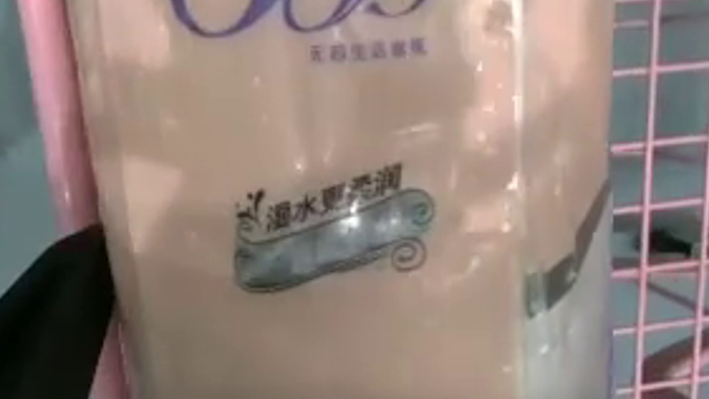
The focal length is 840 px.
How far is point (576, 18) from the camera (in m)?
0.10
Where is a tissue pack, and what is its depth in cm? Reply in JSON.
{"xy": [319, 284], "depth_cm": 9.9}
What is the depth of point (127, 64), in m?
0.10
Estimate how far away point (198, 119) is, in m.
0.10
